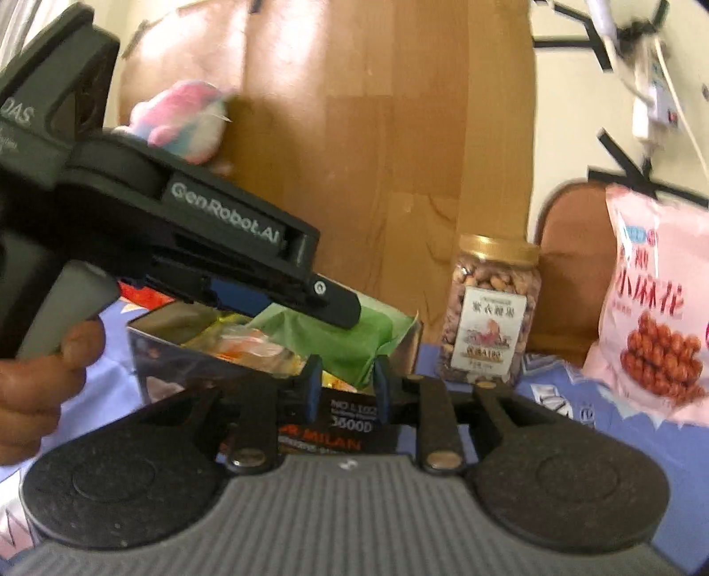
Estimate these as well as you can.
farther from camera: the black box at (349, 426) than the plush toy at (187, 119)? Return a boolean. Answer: false
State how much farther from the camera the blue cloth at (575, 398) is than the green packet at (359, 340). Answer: around 4.0 inches
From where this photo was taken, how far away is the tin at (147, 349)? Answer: around 7.9 inches
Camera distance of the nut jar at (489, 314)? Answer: around 11.7 inches
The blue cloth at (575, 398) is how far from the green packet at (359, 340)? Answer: around 10.5 inches
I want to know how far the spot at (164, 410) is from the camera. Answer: around 2.7 inches
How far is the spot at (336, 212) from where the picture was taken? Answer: around 17.0 inches
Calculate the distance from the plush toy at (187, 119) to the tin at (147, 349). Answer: around 11.9 inches
